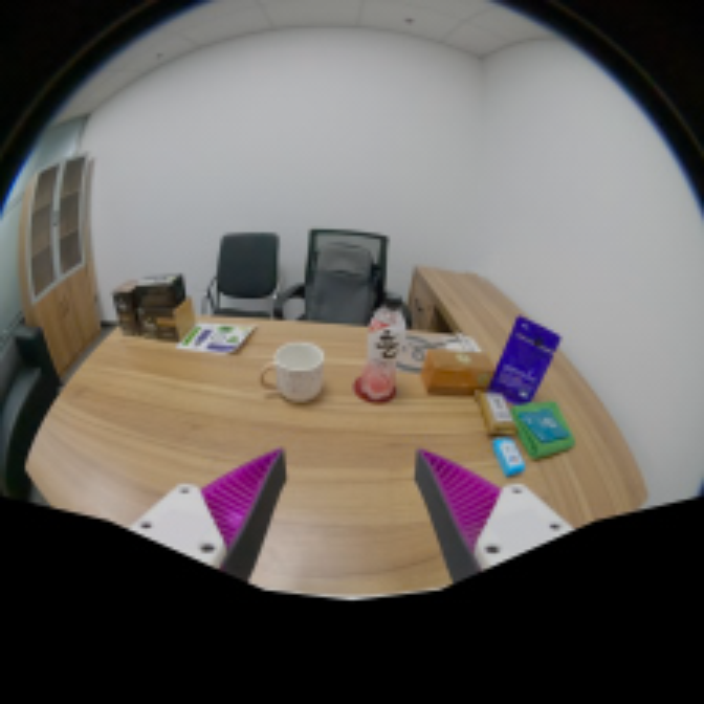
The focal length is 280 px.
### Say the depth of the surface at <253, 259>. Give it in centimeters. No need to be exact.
Maybe 146 centimeters.

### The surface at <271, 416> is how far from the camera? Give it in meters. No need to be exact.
I'd estimate 0.48 meters.

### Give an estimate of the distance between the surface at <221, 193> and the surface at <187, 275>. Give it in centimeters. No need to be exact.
They're about 66 centimeters apart.

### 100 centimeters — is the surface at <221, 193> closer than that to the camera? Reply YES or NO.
NO

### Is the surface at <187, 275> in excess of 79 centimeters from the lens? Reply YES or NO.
YES

